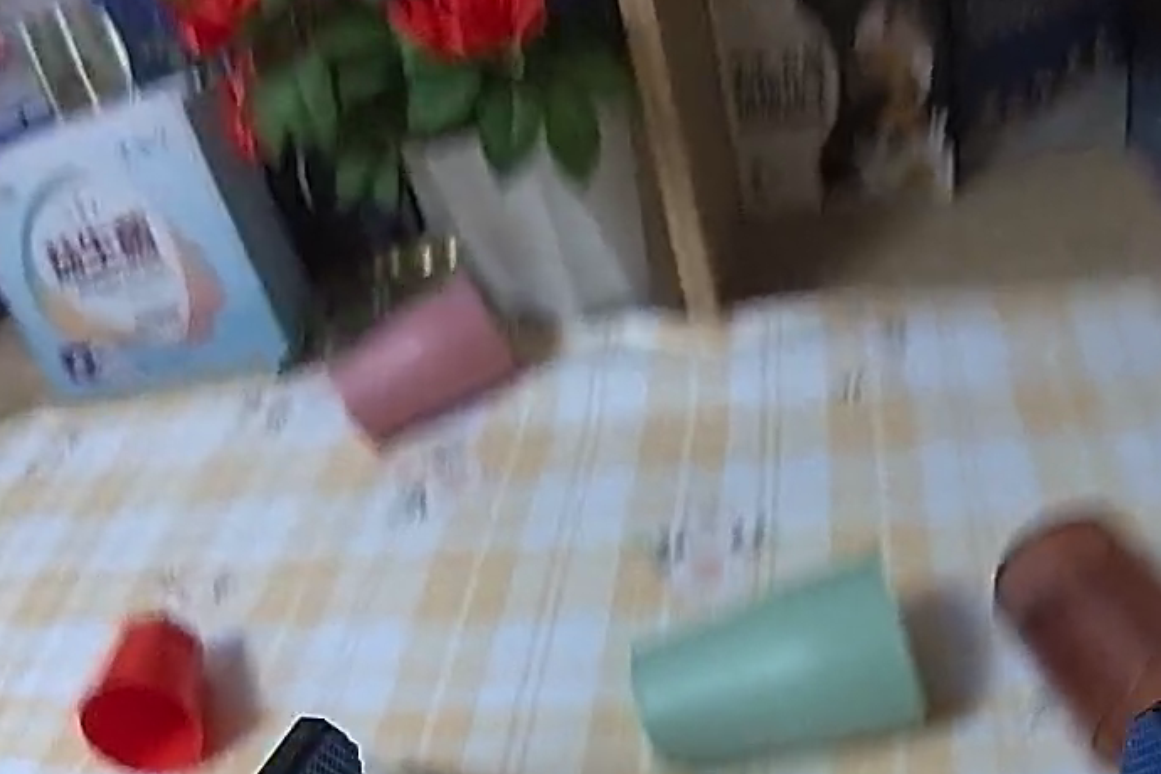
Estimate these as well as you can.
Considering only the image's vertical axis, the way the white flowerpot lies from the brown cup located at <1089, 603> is up.
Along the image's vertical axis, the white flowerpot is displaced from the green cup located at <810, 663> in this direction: up.
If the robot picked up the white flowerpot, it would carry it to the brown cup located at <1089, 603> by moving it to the right in the frame.
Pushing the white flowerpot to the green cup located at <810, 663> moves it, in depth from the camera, closer
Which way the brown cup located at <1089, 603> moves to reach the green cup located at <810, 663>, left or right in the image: left.
